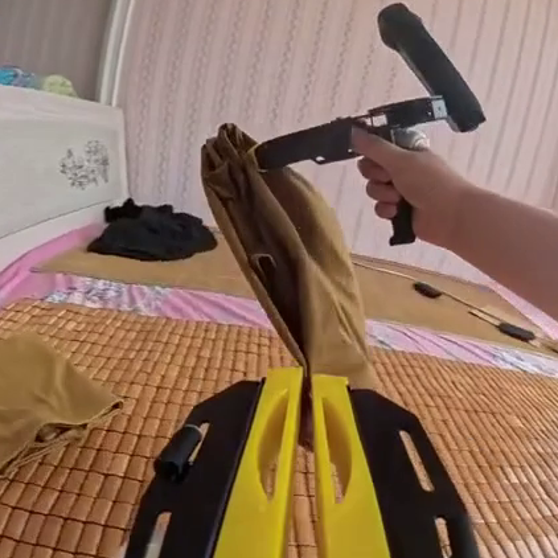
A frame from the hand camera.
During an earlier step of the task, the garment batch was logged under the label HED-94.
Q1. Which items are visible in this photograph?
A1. Brown fabric, black fabric, two grippers, a hand, a mat and a headboard

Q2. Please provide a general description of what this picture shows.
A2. A yellow and black gripper and a second, hand-held black gripper are handling a brown garment above a bed covered with a woven tile-like mat.

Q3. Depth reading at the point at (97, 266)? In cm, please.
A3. Looks like 127.9 cm.

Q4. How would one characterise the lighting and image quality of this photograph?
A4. Evenly lit, slightly soft, with wide-angle distortion

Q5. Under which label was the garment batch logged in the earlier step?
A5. The garment batch was logged under the label HED-94.

